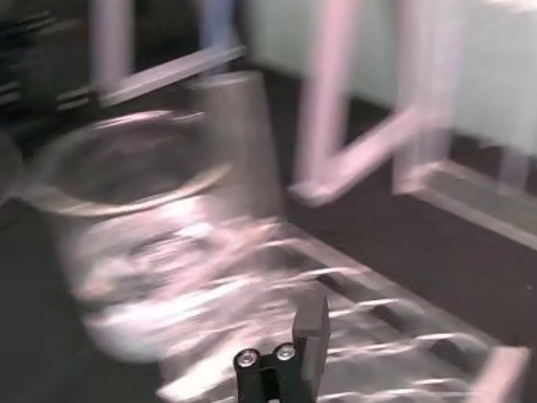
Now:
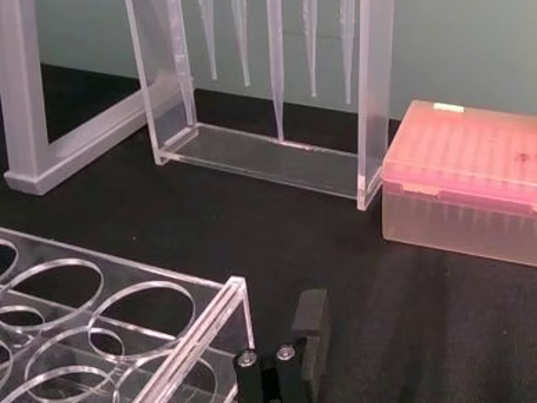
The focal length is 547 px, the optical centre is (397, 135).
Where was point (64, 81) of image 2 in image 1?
hidden
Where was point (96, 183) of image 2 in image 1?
[362, 202]
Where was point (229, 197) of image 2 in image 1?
[465, 236]
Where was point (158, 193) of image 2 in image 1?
[409, 221]
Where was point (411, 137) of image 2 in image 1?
out of view
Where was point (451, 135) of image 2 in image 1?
out of view
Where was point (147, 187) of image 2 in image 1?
[401, 213]
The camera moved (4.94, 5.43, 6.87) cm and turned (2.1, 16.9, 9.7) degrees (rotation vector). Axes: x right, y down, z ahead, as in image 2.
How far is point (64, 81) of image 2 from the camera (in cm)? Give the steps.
In image 1: hidden, so can't triangulate
Estimated depth: about 48.4 cm
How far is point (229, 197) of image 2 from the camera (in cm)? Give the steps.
In image 1: (465, 236)
Lens distortion: small
Without the rotation = (465, 236) rotated by (-2.1, -16.9, -9.7) degrees = (321, 258)
Disparity in x = 321 - 229 = 92 px
Pixels from centre = 321 - 397 = -76 px
Depth = (focal length * move right - pixels from centre * move ahead) / disparity = (547 * 4.94 - (-76) * 6.87) / 92 = (2702.18 - (-522.12)) / 92 = 3224.3 / 92 = 35.0 cm
